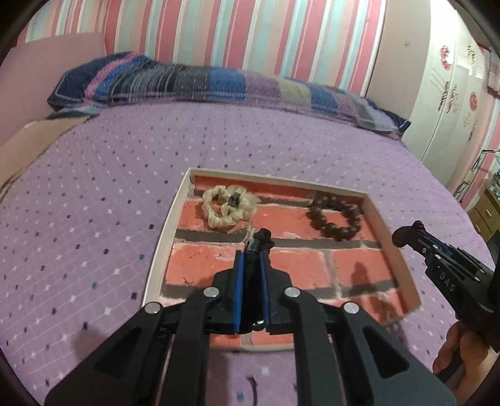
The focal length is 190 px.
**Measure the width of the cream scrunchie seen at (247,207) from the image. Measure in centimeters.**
7.9

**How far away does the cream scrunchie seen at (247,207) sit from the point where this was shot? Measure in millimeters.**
264

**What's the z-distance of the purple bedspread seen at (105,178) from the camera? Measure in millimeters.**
290

